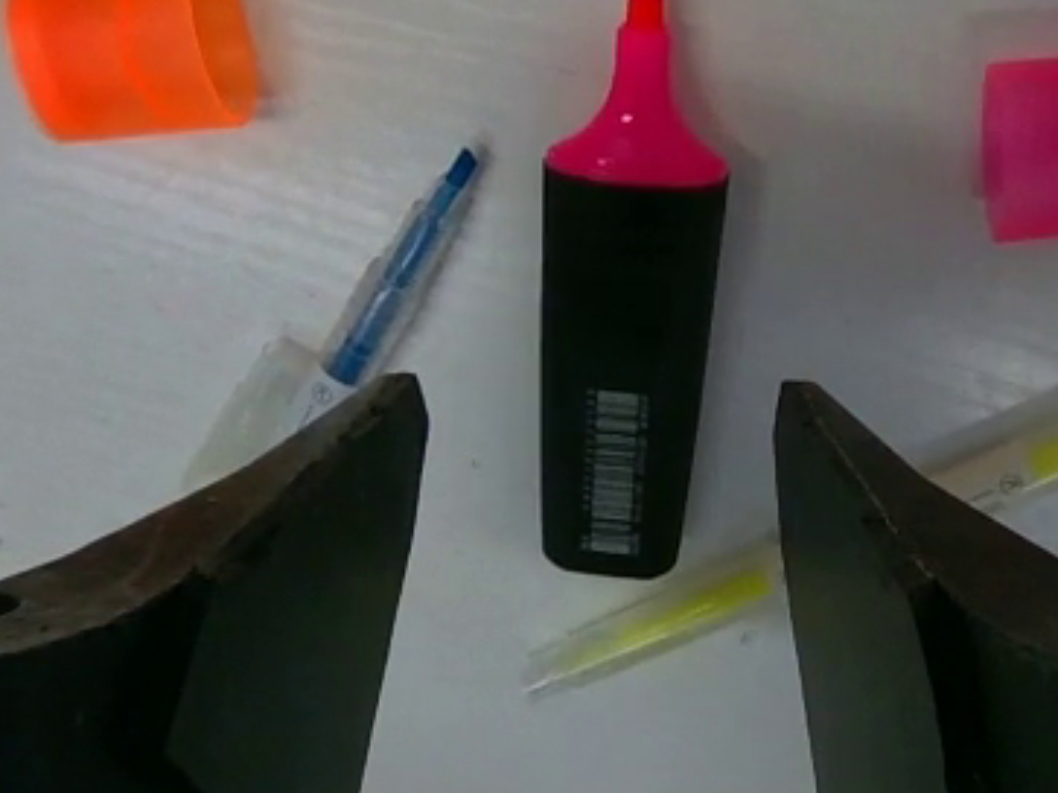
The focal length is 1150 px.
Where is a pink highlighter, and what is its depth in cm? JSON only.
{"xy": [633, 188], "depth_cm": 16.4}
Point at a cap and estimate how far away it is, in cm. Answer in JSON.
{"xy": [129, 48], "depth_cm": 16.6}
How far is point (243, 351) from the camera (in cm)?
19.8
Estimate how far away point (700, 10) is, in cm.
16.9
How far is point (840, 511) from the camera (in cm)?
10.1
